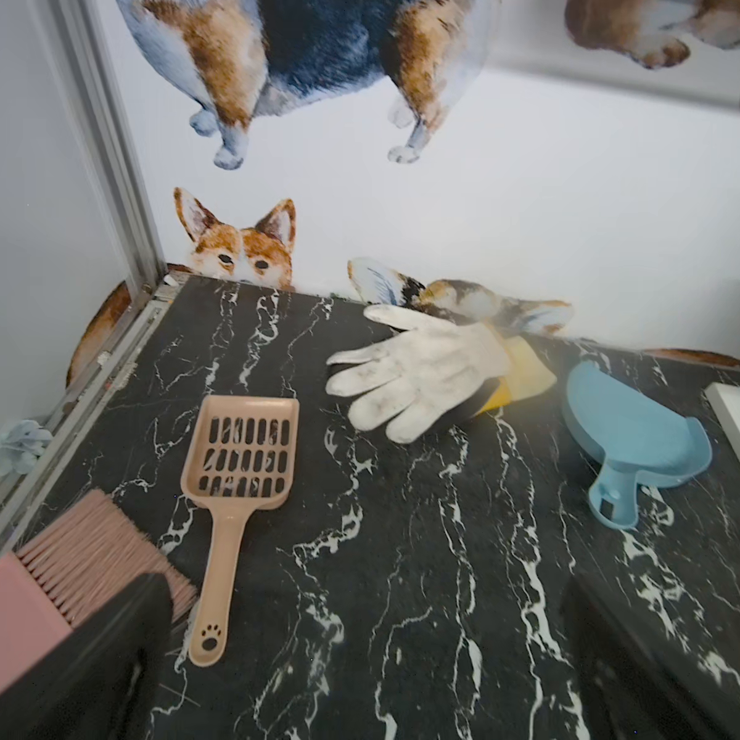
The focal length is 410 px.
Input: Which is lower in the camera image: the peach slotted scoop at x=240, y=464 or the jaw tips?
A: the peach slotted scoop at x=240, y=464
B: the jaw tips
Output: B: the jaw tips
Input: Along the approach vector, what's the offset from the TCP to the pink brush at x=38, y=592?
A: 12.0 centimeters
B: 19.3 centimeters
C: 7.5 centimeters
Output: A: 12.0 centimeters
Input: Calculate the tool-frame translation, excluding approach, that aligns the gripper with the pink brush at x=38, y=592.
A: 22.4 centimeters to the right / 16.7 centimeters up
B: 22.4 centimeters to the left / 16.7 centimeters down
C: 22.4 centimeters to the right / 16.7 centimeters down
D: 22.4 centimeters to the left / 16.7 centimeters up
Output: B: 22.4 centimeters to the left / 16.7 centimeters down
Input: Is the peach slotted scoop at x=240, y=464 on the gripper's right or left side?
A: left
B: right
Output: A: left
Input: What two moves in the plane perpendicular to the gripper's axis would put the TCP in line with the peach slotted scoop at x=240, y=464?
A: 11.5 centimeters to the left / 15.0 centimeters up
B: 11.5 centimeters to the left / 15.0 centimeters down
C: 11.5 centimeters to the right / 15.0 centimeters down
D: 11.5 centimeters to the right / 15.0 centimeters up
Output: B: 11.5 centimeters to the left / 15.0 centimeters down
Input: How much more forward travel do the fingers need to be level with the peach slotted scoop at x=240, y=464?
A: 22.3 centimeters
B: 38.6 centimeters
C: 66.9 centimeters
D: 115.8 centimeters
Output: A: 22.3 centimeters
